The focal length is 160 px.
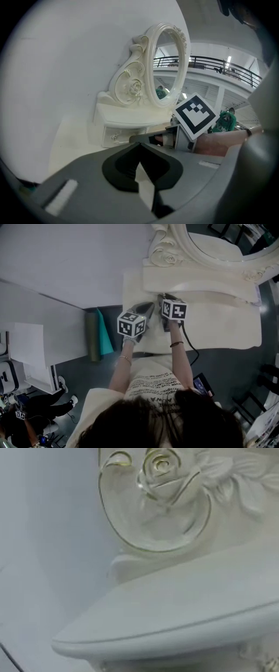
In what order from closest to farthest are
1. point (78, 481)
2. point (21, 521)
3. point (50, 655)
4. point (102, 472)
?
point (102, 472) → point (78, 481) → point (21, 521) → point (50, 655)

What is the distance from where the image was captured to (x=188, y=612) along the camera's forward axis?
68 millimetres

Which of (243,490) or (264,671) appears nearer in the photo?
(264,671)

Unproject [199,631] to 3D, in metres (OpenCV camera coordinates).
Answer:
(0.023, 0.027, 0.056)

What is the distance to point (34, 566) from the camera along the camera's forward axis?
34.6 cm

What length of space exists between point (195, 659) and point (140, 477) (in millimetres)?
173

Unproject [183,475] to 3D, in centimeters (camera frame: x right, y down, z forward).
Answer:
(3.8, -7.9, 14.7)

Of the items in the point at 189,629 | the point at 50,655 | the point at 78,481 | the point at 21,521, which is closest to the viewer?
the point at 189,629

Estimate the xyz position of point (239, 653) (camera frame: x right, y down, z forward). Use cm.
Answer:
(5.3, 4.7, 6.7)

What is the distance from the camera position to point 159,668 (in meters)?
0.095

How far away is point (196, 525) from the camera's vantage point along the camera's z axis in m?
0.171

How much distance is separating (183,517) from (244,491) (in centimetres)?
6.9

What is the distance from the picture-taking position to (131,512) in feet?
0.654

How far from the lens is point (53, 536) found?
0.994 feet

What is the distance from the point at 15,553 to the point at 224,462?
440mm

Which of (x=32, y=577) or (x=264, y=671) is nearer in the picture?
(x=264, y=671)

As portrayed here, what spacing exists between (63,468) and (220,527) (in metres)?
0.261

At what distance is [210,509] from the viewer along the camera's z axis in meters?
0.161

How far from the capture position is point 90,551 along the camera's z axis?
0.923 feet

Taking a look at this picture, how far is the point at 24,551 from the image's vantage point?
34.6cm

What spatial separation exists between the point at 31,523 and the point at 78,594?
0.176 metres

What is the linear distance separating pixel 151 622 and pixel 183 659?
33 millimetres

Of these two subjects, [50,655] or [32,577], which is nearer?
[32,577]
